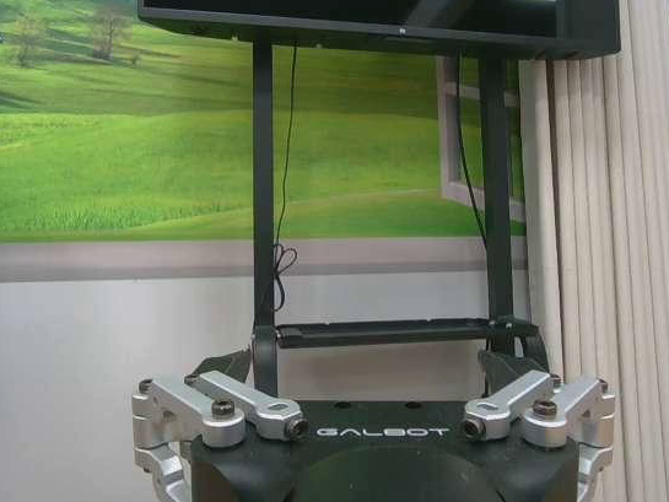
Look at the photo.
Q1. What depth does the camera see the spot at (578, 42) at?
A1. The estimated depth of the spot at (578, 42) from the camera is 972 mm.

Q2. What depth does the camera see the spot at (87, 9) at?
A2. The estimated depth of the spot at (87, 9) from the camera is 1077 mm.

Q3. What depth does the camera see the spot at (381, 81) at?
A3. The estimated depth of the spot at (381, 81) from the camera is 1148 mm.

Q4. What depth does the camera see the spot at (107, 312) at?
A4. The estimated depth of the spot at (107, 312) from the camera is 1048 mm.

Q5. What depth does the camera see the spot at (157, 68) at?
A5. The estimated depth of the spot at (157, 68) from the camera is 1087 mm.

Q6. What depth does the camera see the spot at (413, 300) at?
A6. The estimated depth of the spot at (413, 300) from the camera is 1130 mm.

